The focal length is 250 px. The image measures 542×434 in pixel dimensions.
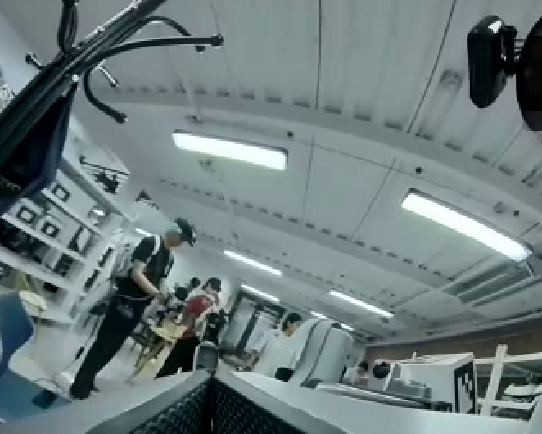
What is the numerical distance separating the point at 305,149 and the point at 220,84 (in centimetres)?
97.8

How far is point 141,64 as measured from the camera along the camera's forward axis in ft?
6.705

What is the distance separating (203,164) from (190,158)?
70.1 cm

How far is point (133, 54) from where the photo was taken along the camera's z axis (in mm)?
1958

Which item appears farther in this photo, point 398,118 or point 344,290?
point 344,290

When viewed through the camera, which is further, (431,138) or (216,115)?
(216,115)

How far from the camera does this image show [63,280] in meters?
2.493

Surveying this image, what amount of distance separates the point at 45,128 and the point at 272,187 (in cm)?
289.3

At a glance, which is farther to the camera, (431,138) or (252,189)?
(252,189)

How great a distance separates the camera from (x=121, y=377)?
2074 millimetres

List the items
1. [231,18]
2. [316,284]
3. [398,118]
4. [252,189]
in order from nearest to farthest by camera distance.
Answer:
[231,18] < [398,118] < [252,189] < [316,284]

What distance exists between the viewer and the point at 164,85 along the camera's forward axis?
2227 millimetres

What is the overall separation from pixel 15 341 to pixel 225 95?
2341 millimetres

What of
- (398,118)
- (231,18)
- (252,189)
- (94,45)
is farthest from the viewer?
(252,189)

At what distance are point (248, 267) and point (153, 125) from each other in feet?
9.316

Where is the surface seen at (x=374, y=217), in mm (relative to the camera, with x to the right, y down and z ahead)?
(1176, -14, 2846)

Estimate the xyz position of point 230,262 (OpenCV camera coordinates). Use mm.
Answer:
(-729, 833, 4395)

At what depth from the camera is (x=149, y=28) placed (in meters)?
1.685

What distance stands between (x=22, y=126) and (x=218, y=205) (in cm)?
359.4

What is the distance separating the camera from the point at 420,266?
3.269 m

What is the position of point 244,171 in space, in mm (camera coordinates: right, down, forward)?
(-311, -569, 3049)

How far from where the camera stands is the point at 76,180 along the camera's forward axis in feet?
7.817

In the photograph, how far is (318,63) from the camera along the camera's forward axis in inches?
64.97
